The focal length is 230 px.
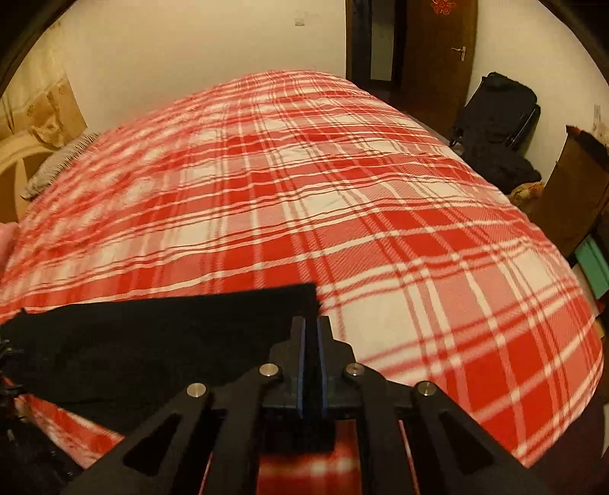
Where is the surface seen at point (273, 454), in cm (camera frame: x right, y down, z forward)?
(-1.8, 10.8, 9.7)

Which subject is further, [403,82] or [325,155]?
[403,82]

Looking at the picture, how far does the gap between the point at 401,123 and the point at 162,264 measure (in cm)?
56.0

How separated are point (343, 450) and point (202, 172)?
422 millimetres

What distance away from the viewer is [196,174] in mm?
359

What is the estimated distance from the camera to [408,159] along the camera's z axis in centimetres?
32.8

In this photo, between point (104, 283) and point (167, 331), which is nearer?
point (167, 331)

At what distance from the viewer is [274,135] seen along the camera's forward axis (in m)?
0.42

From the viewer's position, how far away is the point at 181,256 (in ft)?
0.78

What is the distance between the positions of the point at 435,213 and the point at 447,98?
2.19 metres

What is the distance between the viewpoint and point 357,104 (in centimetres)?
53.7

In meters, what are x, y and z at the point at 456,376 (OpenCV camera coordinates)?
(0.087, 0.066, 0.103)

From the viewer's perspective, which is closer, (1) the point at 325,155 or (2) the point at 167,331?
(2) the point at 167,331

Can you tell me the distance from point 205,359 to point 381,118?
0.58 meters

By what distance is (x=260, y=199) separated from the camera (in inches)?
11.41

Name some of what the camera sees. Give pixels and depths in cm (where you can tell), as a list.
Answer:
- wooden door [437,48]
- black pants [153,343]: 15.7 cm
- pillow [56,163]
- brown cabinet [574,191]

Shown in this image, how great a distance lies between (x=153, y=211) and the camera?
1.013ft

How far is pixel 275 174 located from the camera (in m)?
0.33
